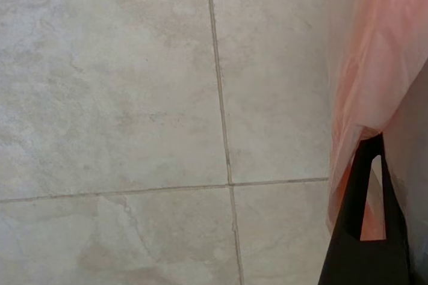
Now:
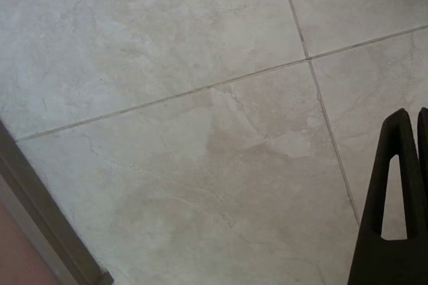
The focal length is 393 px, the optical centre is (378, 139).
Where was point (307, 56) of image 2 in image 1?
[230, 181]
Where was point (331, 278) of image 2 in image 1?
out of view
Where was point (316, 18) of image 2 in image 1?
[250, 143]
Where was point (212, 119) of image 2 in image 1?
[93, 231]
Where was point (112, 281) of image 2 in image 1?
out of view
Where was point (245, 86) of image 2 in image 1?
[145, 202]
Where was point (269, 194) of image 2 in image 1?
out of view
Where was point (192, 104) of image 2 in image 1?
[70, 210]
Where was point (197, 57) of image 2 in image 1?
[90, 158]
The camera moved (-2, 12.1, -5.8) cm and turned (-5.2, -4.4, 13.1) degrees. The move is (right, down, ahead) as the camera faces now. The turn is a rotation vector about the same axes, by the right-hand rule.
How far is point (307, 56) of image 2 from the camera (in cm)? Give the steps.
Same point in image 1: (230, 181)
Lens distortion: small
Corrected for the turn = (230, 181) rotated by (5.2, 4.4, -13.1) degrees = (273, 173)
Shift in y = 173 - 56 = 117 px
Pixels from centre = 173 - 139 = 34 px
Depth = (focal length × move down - pixels from centre × move ahead) / shift = (393 × 12.1 - 34 × (-5.8)) / 117 = (4755.3 - (-197.2)) / 117 = 4952.5 / 117 = 42.3 cm
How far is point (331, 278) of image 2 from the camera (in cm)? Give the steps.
Same point in image 1: out of view, so can't triangulate
Depth by eye ≈ 51.7 cm
